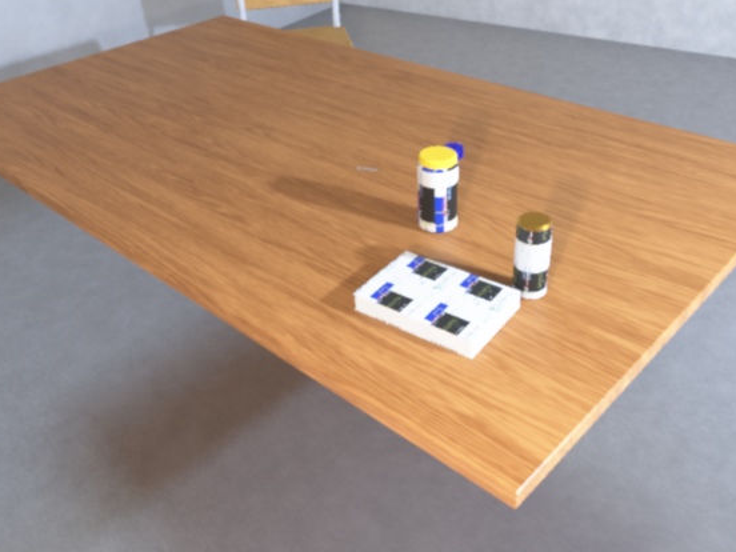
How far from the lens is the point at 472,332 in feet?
3.505

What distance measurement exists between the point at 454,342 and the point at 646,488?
851mm

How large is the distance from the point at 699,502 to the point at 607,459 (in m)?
0.207

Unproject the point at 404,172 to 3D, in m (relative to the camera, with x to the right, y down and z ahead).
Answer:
(0.077, -0.216, 1.556)

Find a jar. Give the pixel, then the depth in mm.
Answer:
[438,190], 1295 mm

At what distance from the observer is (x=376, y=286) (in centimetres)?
117.5

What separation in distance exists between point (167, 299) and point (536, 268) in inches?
59.08

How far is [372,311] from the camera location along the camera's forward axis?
115.5cm

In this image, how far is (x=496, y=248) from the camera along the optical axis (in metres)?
1.301

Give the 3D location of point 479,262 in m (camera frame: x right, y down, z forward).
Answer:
(0.190, -0.024, 1.269)

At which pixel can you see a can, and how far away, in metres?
[532,255], 1.123 metres

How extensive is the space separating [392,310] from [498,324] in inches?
6.27

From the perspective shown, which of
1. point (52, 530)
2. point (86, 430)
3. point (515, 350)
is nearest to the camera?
point (515, 350)

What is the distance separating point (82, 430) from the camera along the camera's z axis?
1.895m

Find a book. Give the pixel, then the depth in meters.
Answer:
(438, 303), 1.129 meters

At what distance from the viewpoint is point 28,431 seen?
74.84 inches

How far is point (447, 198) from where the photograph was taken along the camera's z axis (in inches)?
51.48

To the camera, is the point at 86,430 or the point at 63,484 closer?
the point at 63,484

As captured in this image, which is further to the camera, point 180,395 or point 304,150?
point 180,395

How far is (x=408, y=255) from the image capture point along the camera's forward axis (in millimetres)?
1242
